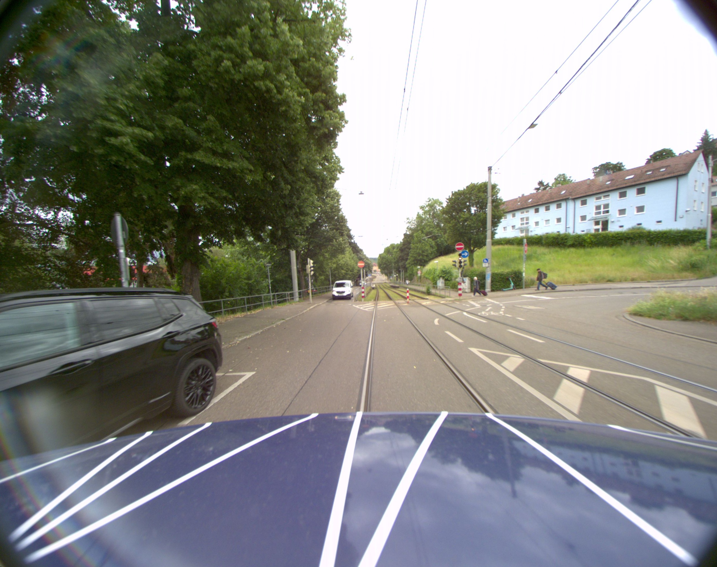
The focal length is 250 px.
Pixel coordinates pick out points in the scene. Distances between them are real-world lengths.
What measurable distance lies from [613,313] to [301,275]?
22.2 metres

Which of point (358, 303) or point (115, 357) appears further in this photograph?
point (358, 303)

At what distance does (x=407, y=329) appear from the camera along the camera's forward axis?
865cm

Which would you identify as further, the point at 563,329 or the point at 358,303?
the point at 358,303

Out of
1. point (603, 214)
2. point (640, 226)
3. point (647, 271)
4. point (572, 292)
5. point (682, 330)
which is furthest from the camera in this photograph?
point (603, 214)

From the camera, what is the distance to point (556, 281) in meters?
21.3

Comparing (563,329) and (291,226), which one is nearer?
(563,329)

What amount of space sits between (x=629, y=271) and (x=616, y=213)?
28892 millimetres

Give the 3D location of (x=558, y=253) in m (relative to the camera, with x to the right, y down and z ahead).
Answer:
(26.91, -4.40, 34.12)

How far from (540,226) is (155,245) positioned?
203 ft

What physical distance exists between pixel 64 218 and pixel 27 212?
103cm

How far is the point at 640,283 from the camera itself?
60.8 ft

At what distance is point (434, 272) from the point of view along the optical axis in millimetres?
38936

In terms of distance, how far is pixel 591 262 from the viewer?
2654 cm

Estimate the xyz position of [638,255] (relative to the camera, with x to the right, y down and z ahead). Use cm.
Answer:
(2483, -269, 2242)

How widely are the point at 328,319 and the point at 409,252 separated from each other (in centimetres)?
6243

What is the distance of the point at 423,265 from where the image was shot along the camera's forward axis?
63129mm

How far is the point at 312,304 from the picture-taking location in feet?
64.9

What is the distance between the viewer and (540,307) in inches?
506

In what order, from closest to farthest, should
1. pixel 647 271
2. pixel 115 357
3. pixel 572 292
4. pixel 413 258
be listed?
pixel 115 357 → pixel 572 292 → pixel 647 271 → pixel 413 258

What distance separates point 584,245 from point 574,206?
15684 mm

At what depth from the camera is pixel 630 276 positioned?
1965 centimetres

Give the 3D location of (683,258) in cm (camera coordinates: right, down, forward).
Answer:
(2649, -229, 2058)
